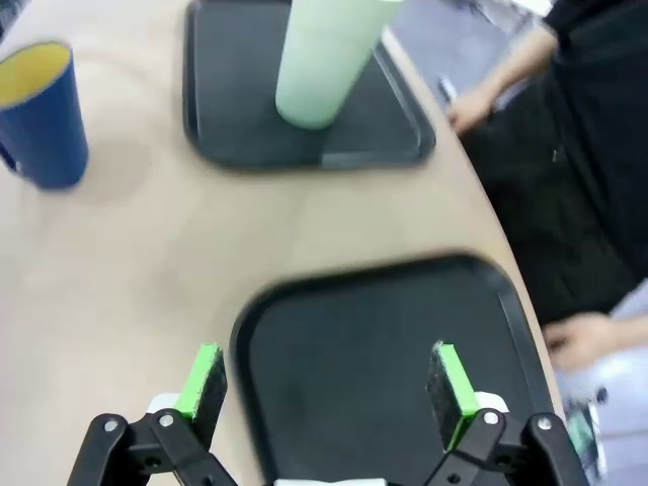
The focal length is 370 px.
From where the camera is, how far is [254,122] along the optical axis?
331 millimetres

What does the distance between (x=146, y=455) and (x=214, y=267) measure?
0.189 meters

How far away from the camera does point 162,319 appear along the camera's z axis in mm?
238

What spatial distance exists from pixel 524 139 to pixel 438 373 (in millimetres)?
399

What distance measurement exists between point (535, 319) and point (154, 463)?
35.0 cm

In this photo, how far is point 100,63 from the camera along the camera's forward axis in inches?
12.68

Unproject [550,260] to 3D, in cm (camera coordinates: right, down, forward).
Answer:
(26.9, 1.1, 37.9)

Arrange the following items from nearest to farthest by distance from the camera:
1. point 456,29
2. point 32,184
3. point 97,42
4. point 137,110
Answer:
point 32,184, point 137,110, point 97,42, point 456,29

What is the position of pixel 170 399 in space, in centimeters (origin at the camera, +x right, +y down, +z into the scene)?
(-5.0, 4.7, 10.3)

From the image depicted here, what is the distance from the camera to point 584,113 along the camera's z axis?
30.6cm

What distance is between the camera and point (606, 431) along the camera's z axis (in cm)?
122.1

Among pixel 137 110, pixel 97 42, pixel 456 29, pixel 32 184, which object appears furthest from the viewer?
pixel 456 29

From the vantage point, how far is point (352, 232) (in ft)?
1.020

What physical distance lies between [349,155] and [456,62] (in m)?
2.403

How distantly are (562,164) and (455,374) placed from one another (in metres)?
0.363

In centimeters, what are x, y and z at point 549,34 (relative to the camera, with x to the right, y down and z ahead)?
(32.2, -31.2, 38.6)

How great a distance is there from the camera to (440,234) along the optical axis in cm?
33.7

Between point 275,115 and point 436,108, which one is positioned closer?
point 275,115

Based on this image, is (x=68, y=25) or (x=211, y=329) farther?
(x=68, y=25)

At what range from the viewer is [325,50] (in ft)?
0.863

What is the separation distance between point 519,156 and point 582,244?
0.442 ft

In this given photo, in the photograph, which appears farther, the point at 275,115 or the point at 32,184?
the point at 275,115

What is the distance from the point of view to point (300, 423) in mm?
232
